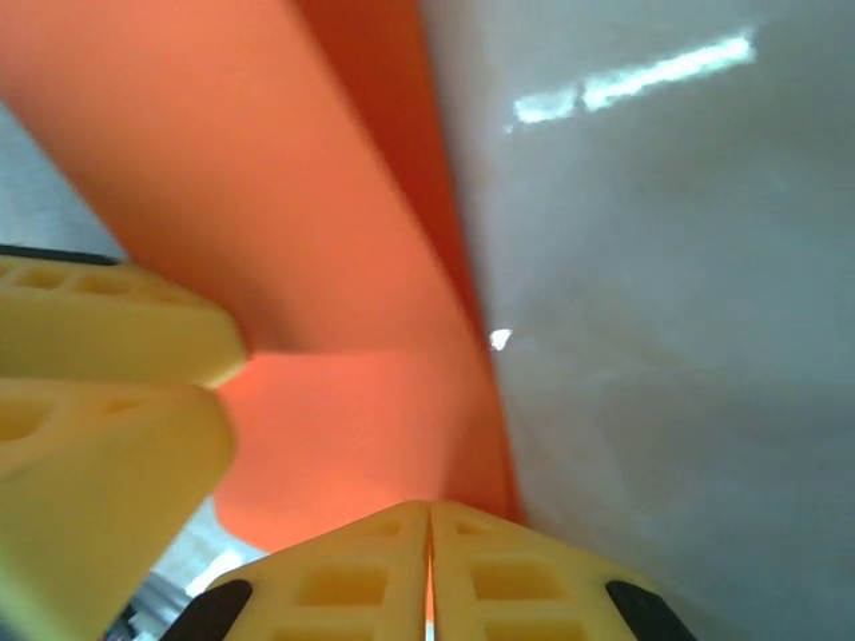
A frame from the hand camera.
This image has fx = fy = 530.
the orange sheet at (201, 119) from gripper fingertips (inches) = 3
